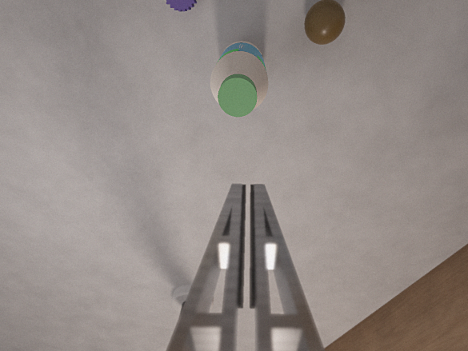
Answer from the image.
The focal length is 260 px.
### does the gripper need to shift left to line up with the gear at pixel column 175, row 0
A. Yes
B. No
A. Yes

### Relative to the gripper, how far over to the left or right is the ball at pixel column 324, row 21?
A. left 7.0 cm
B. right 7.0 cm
B. right 7.0 cm

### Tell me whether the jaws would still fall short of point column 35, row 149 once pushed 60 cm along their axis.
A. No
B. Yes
A. No

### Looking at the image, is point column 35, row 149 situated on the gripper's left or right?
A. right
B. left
B. left

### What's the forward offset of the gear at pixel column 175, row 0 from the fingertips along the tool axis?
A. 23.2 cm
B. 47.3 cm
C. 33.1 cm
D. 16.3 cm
A. 23.2 cm

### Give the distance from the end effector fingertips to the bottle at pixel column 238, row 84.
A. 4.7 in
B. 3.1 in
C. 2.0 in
A. 4.7 in

